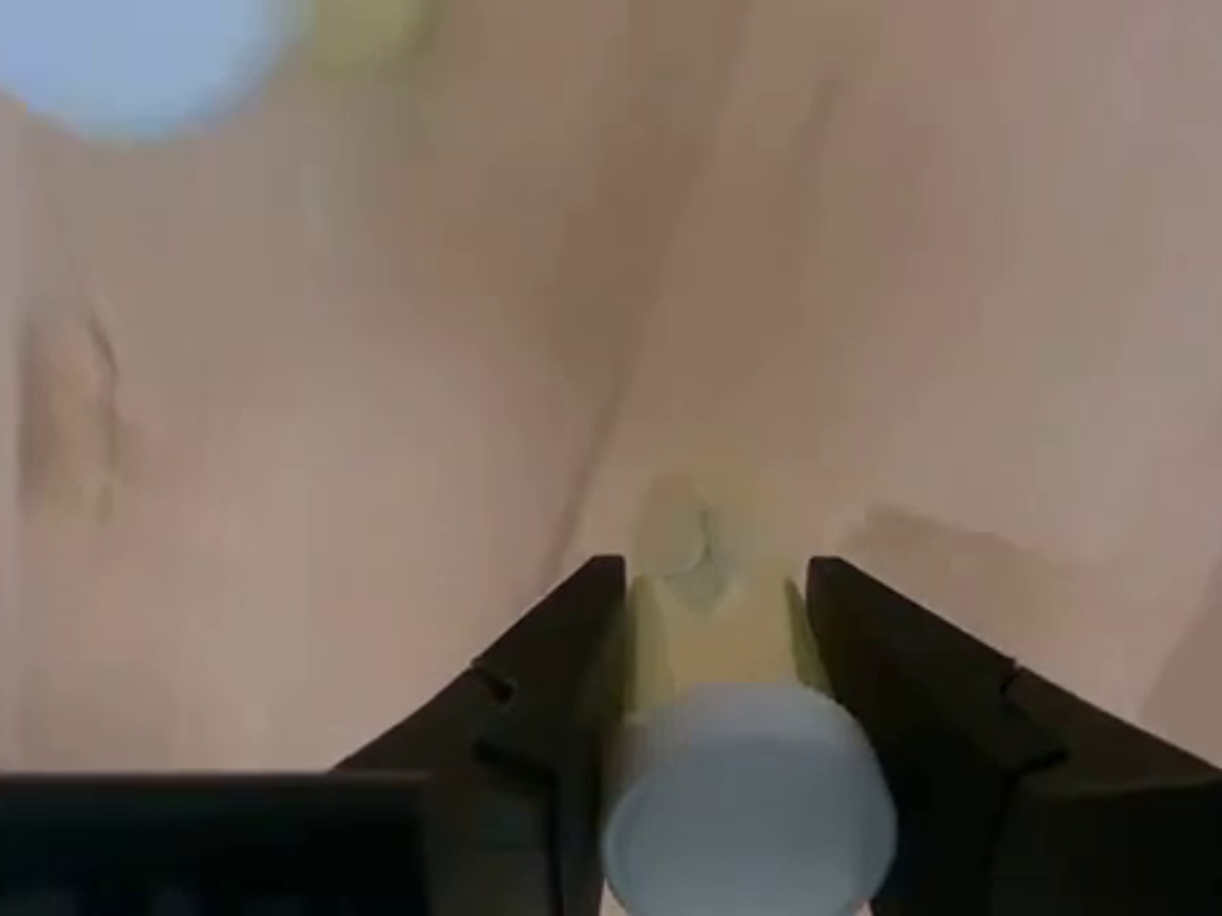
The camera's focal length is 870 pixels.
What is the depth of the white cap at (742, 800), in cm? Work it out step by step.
Actual size ≈ 2.4 cm
Edges: (619, 800), (890, 800)
Apparent size = 890 − 619 = 271 px
Distance = focal length × actual size / apparent size = 870 × 2.4 / 271 = 7.7 cm
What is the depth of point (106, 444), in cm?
14.8
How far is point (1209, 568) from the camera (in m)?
0.163
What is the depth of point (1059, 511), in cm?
15.7
